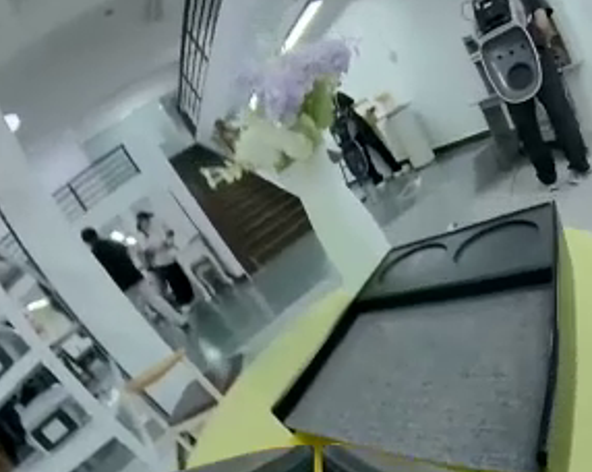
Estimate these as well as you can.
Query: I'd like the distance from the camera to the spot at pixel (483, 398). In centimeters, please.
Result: 14.6 centimeters, roughly.
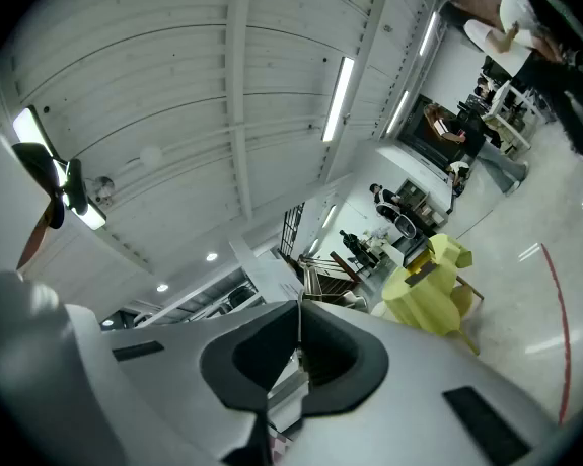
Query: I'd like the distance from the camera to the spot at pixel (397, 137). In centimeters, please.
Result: 469.2 centimeters, roughly.
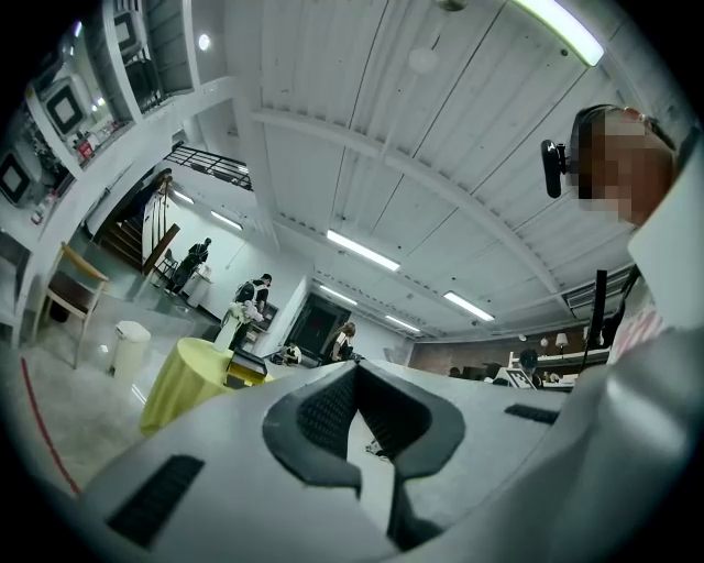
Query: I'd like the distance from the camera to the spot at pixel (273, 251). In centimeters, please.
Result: 447.0 centimeters, roughly.
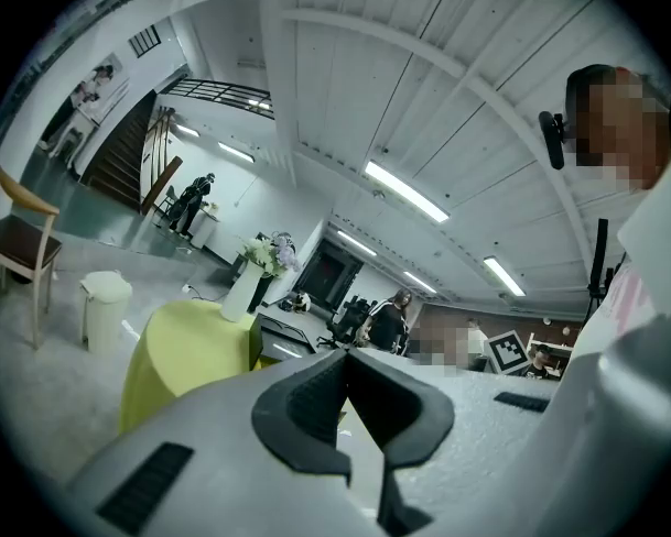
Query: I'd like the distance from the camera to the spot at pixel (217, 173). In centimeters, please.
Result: 366.6 centimeters, roughly.
